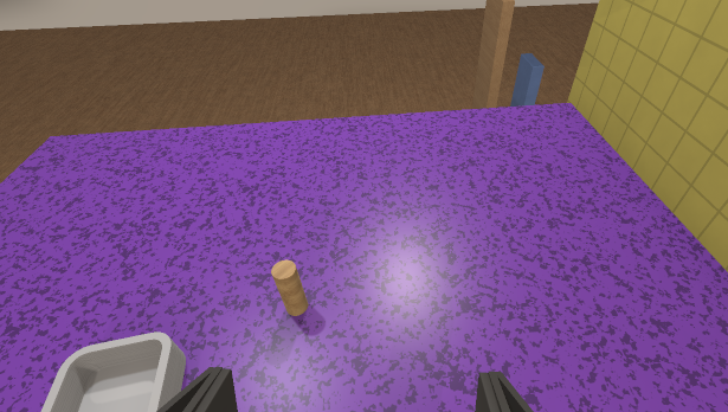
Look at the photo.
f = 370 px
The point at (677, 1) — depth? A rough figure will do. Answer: ~413 millimeters
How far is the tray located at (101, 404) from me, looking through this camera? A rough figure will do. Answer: ~335 millimeters
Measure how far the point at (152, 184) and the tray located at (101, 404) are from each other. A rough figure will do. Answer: ~316 millimeters
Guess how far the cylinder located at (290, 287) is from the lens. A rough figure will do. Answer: ~351 millimeters
